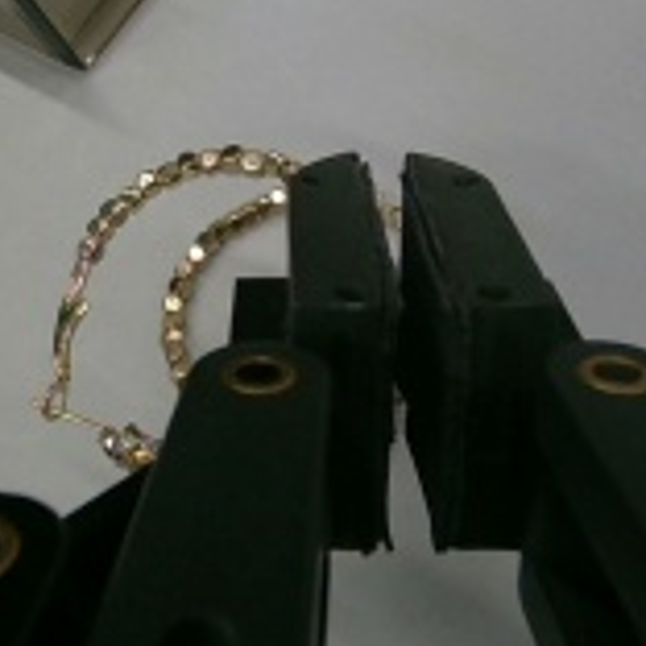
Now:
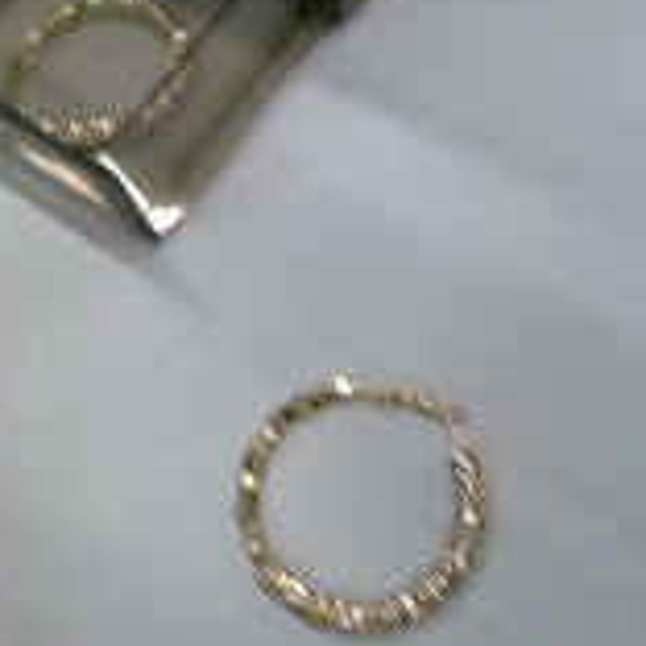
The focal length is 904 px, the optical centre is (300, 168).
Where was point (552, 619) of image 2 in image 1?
hidden
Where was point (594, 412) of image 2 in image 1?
[569, 205]
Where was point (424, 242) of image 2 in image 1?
[375, 45]
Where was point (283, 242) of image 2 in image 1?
[220, 59]
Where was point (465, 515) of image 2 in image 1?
hidden
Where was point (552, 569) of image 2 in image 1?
hidden
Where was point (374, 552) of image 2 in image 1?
hidden
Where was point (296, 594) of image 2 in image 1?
hidden
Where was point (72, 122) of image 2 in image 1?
out of view
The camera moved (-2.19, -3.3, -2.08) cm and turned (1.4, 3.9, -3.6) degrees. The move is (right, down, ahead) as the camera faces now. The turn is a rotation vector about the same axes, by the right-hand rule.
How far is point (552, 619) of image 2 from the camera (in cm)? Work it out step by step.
In image 1: hidden, so can't triangulate
Depth by eye ~ 14.8 cm
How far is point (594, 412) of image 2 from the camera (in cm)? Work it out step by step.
In image 1: (569, 205)
Lens distortion: small
Corrected for the turn = (569, 205) rotated by (-1.4, -3.9, 3.6) degrees = (500, 241)
Disparity in y = 241 - 412 = -171 px
Pixels from centre = 241 - 168 = 73 px
Depth = (focal length * move down - pixels from centre * move ahead) / disparity = (904 * (-3.3) - 73 * (-2.08)) / (-171) = (-2983.2 - (-151.84)) / (-171) = -2831.36 / (-171) = 16.6 cm
